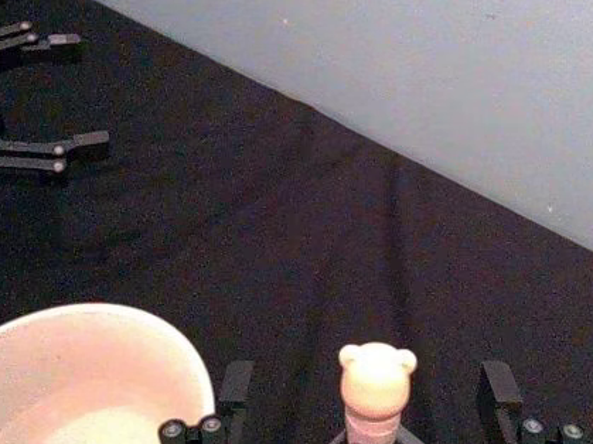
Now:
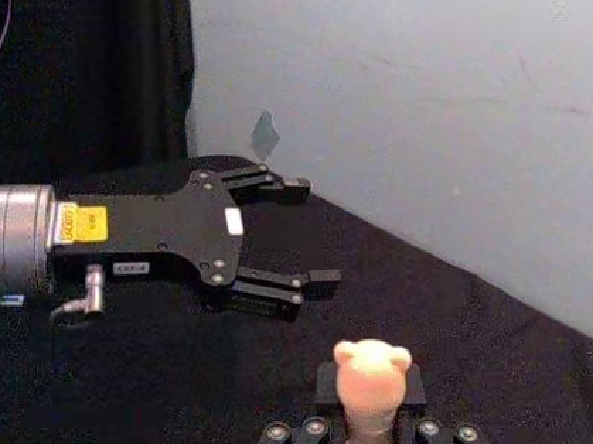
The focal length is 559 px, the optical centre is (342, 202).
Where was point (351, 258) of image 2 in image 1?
[189, 100]
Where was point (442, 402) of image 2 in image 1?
[254, 234]
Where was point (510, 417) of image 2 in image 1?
[314, 241]
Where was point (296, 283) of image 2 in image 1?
[59, 150]
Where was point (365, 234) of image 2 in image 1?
[207, 72]
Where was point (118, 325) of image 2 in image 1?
out of view
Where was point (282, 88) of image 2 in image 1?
out of view
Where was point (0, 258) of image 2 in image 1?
out of view
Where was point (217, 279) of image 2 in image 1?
out of view
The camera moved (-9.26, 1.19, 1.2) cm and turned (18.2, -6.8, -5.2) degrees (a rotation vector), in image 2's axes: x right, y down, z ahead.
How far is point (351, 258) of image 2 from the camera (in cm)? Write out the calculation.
In image 1: (189, 100)
Lens distortion: small
Without the rotation = (189, 100) rotated by (-18.2, 6.8, 5.2) degrees = (261, 269)
Parallax in x = 261 - 351 = -90 px
Pixels from centre = 261 - 342 = -81 px
Depth = (focal length * move right - pixels from centre * move ahead) / parallax = (559 * (-9.26) - (-81) * 1.2) / (-90) = (-5176.34 - (-97.2)) / (-90) = -5079.14 / (-90) = 56.4 cm
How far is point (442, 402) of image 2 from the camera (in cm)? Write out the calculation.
In image 1: (254, 234)
Lens distortion: small
Without the rotation = (254, 234) rotated by (-18.2, 6.8, 5.2) degrees = (307, 414)
Parallax in x = 307 - 442 = -135 px
Pixels from centre = 307 - 342 = -35 px
Depth = (focal length * move right - pixels from centre * move ahead) / parallax = (559 * (-9.26) - (-35) * 1.2) / (-135) = (-5176.34 - (-42)) / (-135) = -5134.34 / (-135) = 38.0 cm
